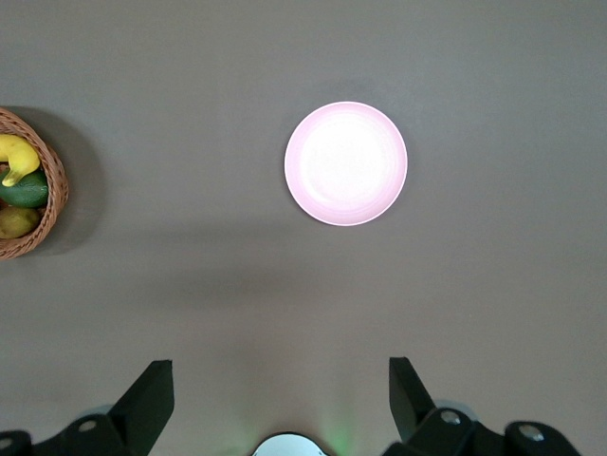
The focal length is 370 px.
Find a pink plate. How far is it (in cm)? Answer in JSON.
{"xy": [346, 151], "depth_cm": 60.2}
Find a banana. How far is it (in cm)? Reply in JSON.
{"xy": [17, 152], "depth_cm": 52.6}
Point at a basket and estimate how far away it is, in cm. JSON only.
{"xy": [11, 125], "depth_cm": 54.8}
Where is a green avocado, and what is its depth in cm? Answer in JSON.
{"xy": [30, 192], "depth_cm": 55.0}
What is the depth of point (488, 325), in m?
0.662
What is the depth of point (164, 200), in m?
0.628
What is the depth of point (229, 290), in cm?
65.6
